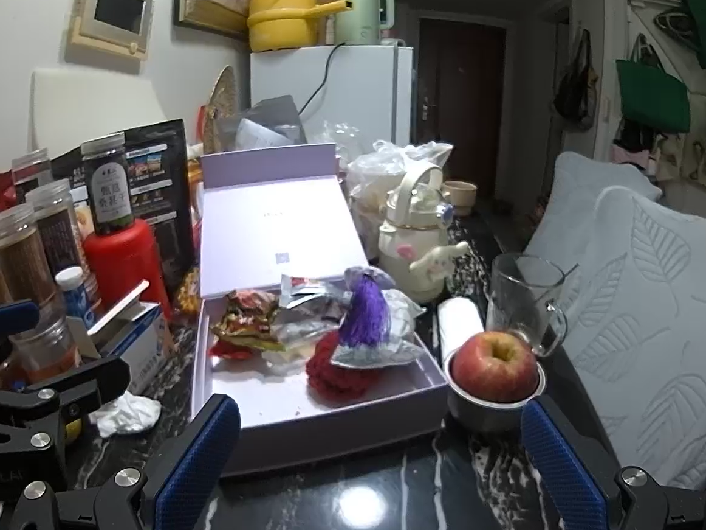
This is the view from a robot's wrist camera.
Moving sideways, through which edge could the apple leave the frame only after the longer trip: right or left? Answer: left
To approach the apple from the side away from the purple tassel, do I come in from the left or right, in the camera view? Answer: right
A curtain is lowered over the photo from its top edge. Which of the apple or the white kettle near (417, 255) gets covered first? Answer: the white kettle
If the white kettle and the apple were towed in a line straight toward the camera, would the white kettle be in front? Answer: no
